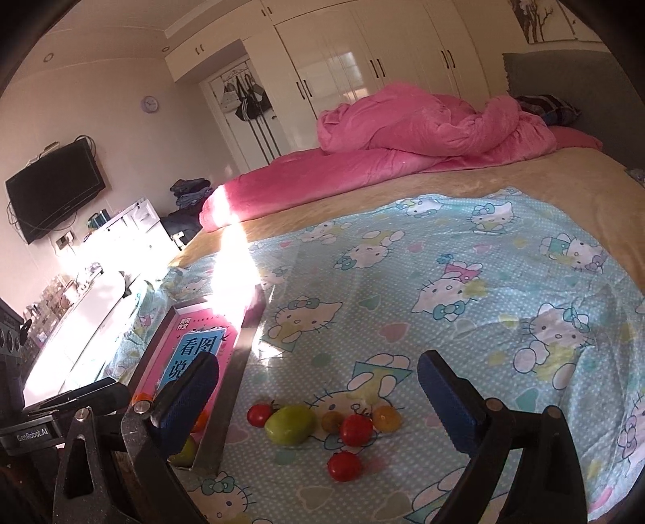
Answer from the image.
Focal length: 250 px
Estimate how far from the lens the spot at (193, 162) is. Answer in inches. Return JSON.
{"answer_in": 90.5}
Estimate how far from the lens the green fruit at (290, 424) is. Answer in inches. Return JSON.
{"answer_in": 8.1}
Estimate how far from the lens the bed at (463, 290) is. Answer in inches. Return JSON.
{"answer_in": 10.9}
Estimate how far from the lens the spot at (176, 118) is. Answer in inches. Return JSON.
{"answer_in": 78.6}
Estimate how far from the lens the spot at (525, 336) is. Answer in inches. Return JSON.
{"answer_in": 7.6}
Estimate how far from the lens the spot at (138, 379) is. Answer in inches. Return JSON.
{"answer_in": 12.9}
